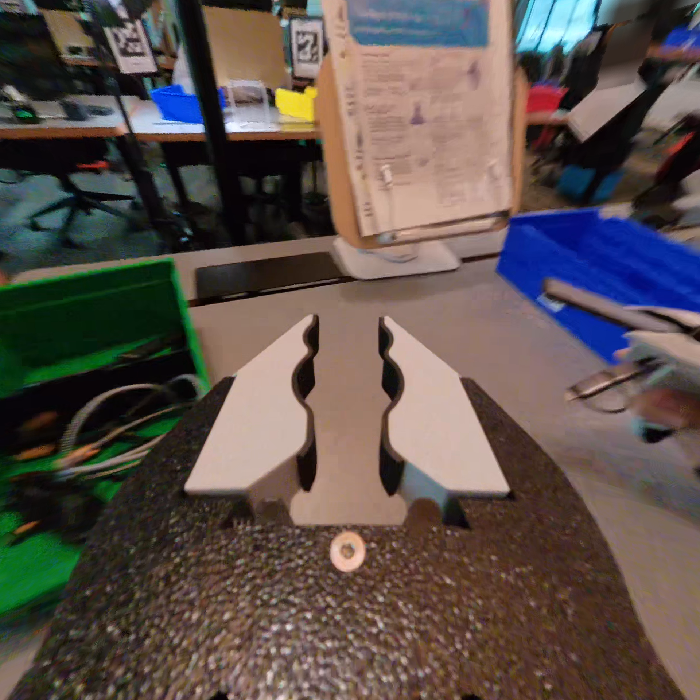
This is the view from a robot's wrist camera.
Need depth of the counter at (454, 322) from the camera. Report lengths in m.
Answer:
0.465 meters.
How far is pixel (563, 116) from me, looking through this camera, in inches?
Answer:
71.2 inches.
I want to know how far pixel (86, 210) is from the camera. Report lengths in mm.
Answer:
2035 millimeters.
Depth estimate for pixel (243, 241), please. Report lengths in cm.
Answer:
80.3 centimeters.
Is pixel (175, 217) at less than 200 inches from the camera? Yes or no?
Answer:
Yes.
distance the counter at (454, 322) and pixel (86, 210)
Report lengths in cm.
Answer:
269.9 centimeters.
